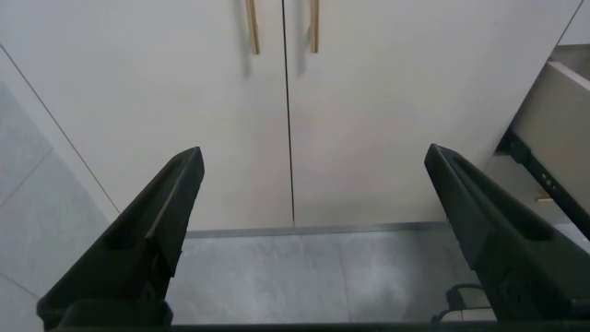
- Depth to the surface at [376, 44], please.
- About 45.8 centimetres
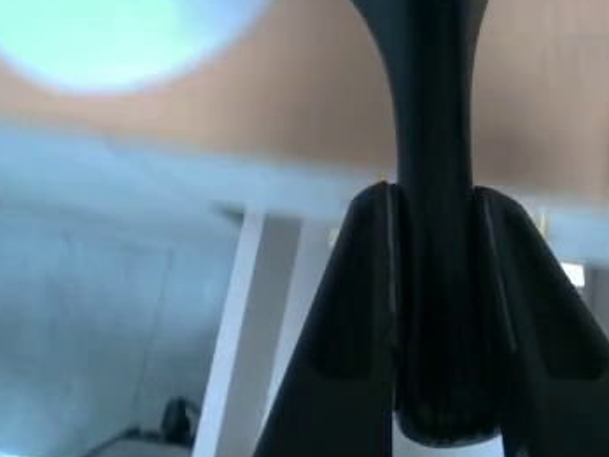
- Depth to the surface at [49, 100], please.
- About 27.5 centimetres
